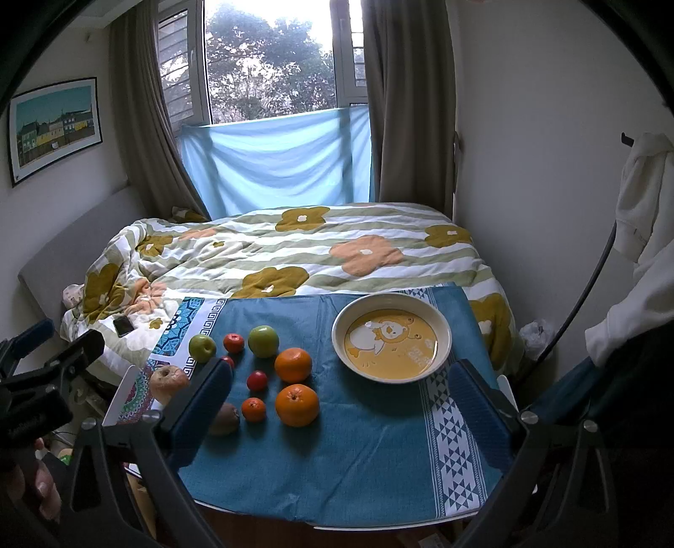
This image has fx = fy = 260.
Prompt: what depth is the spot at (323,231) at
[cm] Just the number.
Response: 118.8

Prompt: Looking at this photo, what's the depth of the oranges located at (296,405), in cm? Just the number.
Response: 30.4

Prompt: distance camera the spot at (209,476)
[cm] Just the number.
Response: 24.8

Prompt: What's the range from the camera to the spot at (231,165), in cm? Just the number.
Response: 149.2

